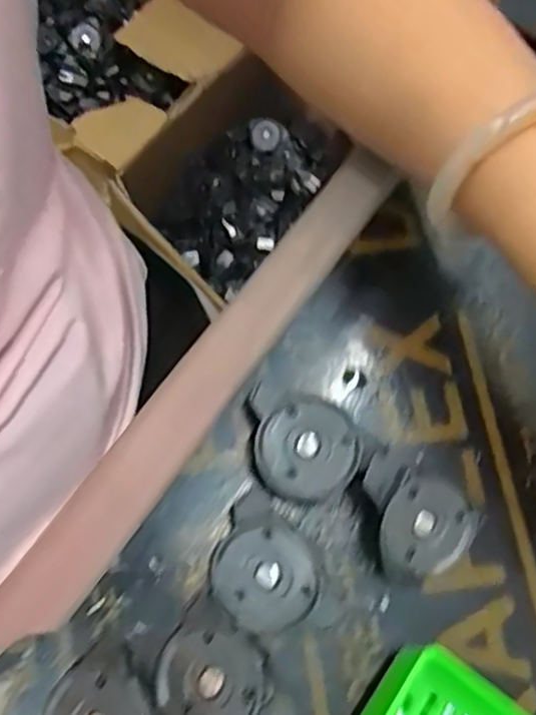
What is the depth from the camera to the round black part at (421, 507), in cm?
28.4
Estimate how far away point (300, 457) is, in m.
0.285
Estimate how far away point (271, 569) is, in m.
0.273
